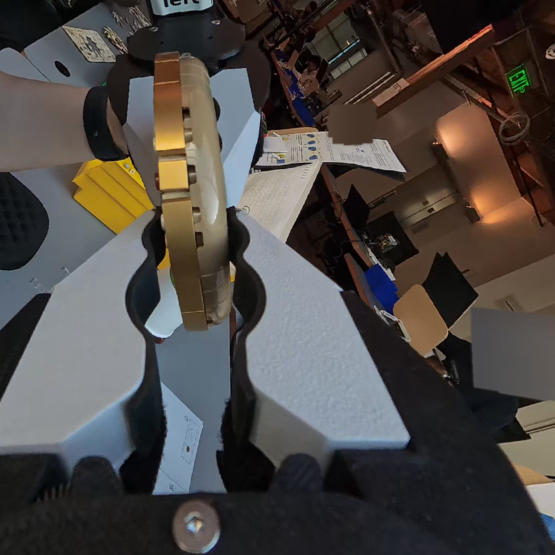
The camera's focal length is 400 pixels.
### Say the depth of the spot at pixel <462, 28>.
492 cm

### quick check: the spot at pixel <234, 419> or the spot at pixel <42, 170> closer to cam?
The spot at pixel <234, 419>

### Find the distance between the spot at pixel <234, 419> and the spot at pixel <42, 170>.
56 cm

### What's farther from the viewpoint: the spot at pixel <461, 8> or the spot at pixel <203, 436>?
The spot at pixel <461, 8>

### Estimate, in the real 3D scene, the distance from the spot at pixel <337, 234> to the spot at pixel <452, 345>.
90 cm

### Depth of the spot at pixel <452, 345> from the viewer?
239 cm

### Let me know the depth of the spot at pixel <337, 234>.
274 cm

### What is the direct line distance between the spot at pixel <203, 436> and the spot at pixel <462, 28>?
578 cm

